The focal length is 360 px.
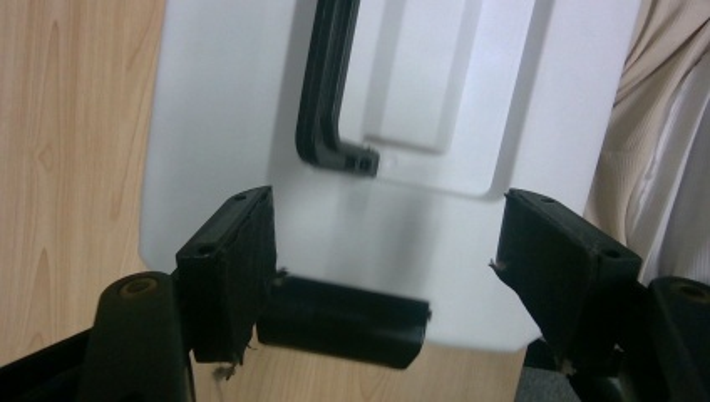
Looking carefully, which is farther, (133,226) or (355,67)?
(133,226)

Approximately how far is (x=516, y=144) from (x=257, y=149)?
0.331ft

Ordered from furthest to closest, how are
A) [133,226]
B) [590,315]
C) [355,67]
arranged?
[133,226], [355,67], [590,315]

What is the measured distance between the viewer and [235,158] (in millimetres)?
140

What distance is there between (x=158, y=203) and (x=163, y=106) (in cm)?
3.8

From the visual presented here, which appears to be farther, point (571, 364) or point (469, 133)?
point (469, 133)

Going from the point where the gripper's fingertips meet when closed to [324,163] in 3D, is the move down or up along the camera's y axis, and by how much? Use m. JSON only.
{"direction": "up", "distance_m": 0.018}

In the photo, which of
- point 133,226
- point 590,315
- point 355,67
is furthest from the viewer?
point 133,226

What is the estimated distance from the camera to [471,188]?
144mm

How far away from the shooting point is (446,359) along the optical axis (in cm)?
30.3

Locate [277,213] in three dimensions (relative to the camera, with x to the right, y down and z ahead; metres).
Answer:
(-0.030, 0.005, 0.142)

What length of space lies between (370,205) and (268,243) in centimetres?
5.5

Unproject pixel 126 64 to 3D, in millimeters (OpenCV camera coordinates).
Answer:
(-172, -103, 273)

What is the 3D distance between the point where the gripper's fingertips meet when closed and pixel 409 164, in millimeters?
39

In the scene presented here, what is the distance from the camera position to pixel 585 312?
7.1 cm

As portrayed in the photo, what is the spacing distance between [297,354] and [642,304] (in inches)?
11.04

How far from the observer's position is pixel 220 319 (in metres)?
0.072

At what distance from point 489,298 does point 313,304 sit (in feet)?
0.231

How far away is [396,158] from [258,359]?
242mm

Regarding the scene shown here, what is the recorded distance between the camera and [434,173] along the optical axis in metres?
0.143

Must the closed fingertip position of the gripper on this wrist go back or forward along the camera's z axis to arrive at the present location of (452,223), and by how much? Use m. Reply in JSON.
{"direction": "forward", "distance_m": 0.031}

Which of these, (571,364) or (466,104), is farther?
(466,104)

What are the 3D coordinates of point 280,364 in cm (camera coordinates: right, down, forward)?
(-6.2, 13.9, 30.6)

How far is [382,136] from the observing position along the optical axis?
5.51 inches

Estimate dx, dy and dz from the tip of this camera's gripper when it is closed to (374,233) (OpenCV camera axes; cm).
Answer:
(-0.2, 0.6, 3.1)

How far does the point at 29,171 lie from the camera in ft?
0.934

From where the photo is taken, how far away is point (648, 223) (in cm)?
30.1
